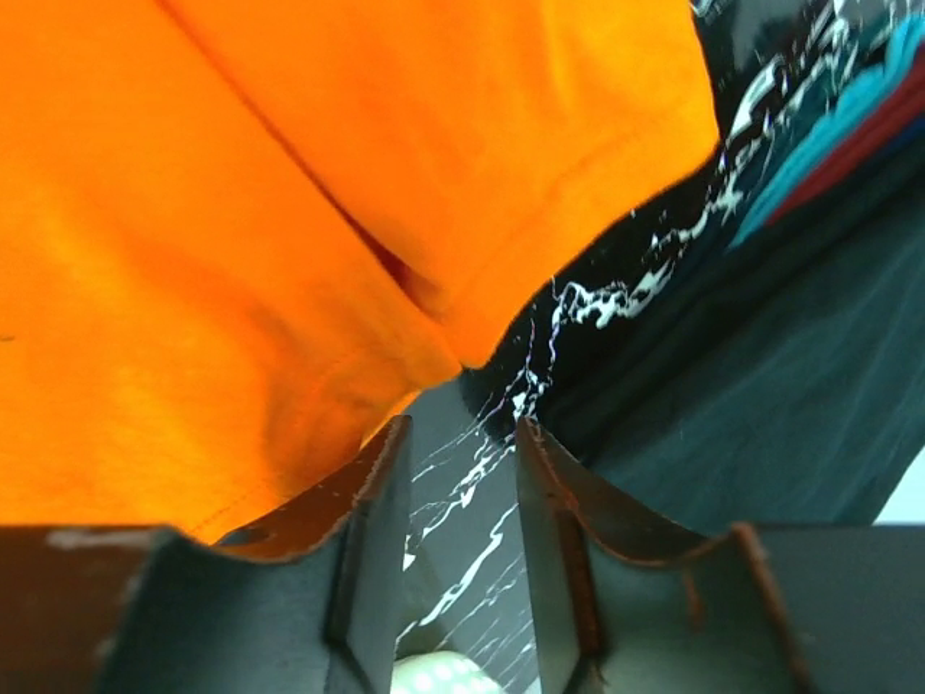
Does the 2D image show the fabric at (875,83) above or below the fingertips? above
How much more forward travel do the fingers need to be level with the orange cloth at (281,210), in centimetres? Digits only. 1.3
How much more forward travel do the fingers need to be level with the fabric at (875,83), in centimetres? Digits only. 14.9
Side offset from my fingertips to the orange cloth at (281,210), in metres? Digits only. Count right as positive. -0.036
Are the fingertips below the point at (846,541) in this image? no
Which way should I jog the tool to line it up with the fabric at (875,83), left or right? right
